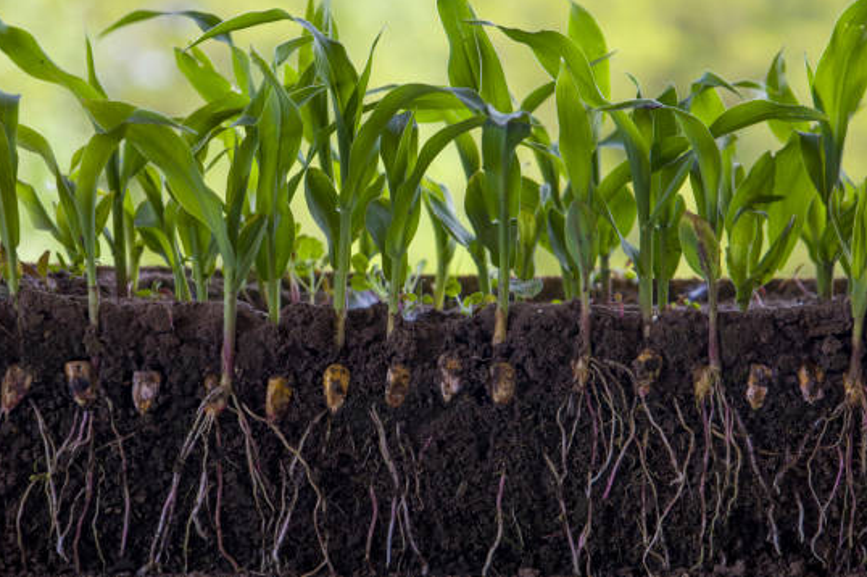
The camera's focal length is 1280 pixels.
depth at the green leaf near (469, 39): 35.9 centimeters
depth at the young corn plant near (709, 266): 34.5 centimeters
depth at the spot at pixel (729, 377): 34.3 centimeters
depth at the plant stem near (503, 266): 34.5 centimeters
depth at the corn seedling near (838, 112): 35.4 centimeters
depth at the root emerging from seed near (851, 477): 34.1 centimeters
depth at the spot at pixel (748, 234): 37.4 centimeters
